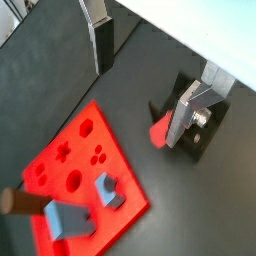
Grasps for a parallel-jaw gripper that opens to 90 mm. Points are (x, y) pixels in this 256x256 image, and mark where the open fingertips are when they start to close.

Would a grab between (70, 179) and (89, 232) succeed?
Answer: No

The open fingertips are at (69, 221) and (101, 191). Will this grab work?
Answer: No

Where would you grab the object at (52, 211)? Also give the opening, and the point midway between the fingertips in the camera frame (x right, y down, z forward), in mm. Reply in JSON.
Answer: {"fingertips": [[54, 194], [81, 250]], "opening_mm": 86, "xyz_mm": [-93, 109, 248]}

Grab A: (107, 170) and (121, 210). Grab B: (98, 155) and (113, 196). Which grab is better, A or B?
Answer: A

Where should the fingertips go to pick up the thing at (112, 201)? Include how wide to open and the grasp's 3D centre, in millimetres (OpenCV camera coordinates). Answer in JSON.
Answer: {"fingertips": [[102, 171], [119, 216]], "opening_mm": 72, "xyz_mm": [-27, 89, 292]}

